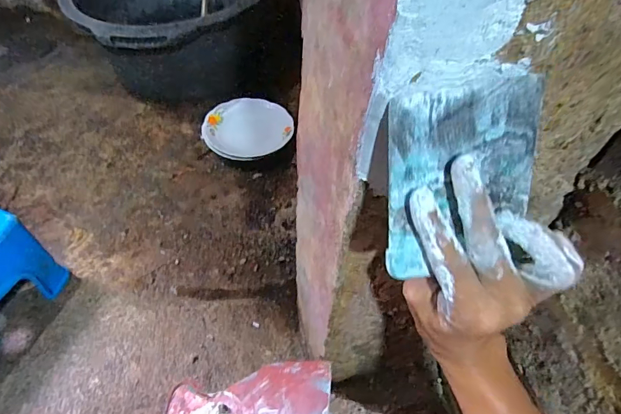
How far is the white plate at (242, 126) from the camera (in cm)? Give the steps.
Endpoints: (201, 129), (294, 129)
True size ≈ 22.6 cm
Size in pixels = 294 − 201 = 93 px
Focal length ≈ 420 px
Distance = focal length × true size / size in pixels = 420 × 22.6 / 93 = 102.1 cm
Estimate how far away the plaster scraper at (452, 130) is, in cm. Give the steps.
Endpoints: (428, 90), (428, 275)
True size ≈ 10.1 cm
Size in pixels = 275 − 90 = 185 px
Distance = focal length × true size / size in pixels = 420 × 10.1 / 185 = 22.9 cm
